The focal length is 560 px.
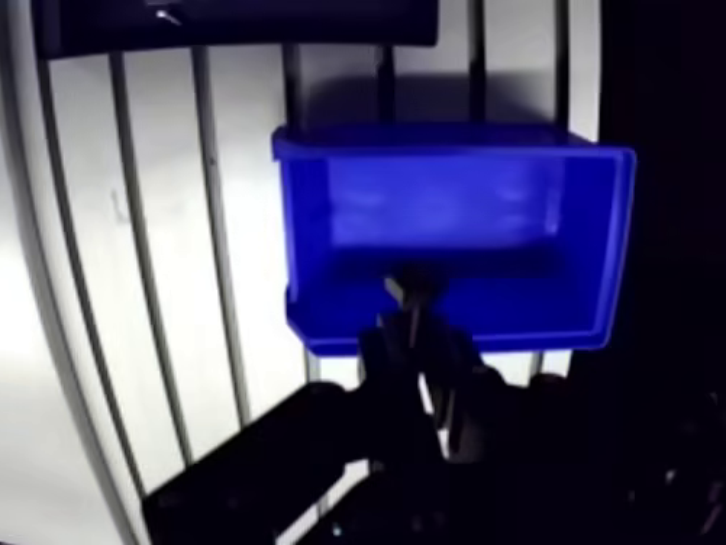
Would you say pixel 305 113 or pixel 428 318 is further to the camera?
pixel 305 113

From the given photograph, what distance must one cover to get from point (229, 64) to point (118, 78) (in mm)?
68

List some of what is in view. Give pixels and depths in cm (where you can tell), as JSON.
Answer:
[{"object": "blue bin", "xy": [455, 218], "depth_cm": 31.7}, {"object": "tray", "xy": [239, 21]}]

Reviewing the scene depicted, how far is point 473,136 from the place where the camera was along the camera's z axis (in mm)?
248

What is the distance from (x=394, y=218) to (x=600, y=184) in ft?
0.39

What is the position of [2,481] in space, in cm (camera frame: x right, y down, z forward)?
(-31.7, 18.8, 39.2)

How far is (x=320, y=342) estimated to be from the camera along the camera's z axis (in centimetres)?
26.7

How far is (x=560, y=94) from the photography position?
0.30 meters

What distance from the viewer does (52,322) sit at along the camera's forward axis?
336 mm

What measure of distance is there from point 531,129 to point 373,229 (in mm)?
106

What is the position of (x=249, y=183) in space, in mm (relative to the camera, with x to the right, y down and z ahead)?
(-63, -50, 306)

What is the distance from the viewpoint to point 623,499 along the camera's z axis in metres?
0.10

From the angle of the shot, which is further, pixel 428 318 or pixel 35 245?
pixel 35 245

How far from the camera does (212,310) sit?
338mm

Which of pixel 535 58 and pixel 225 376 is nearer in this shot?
pixel 535 58

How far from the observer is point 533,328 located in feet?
0.90

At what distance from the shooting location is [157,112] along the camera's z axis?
0.29m

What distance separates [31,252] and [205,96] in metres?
0.15
